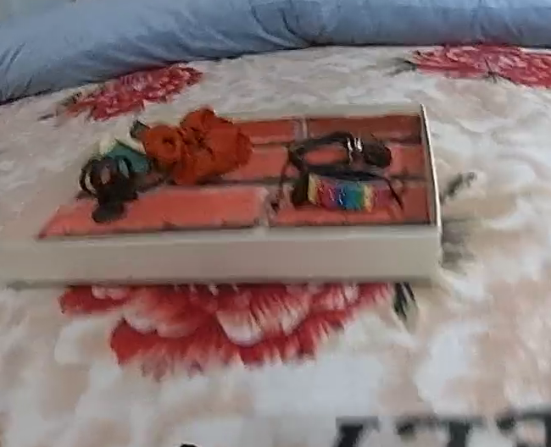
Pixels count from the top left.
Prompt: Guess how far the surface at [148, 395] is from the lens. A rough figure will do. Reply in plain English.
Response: The surface at [148, 395] has a depth from the camera of 0.25 metres.

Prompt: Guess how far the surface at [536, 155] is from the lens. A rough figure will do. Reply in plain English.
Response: The surface at [536, 155] has a depth from the camera of 0.41 metres.

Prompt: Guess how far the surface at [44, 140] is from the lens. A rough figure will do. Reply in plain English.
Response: The surface at [44, 140] has a depth from the camera of 0.69 metres.

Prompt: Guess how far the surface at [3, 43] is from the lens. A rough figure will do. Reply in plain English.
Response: The surface at [3, 43] has a depth from the camera of 1.03 metres.

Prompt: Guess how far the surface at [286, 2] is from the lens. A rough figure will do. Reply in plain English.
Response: The surface at [286, 2] has a depth from the camera of 0.86 metres.

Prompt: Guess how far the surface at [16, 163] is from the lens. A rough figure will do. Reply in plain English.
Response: The surface at [16, 163] has a depth from the camera of 0.63 metres.

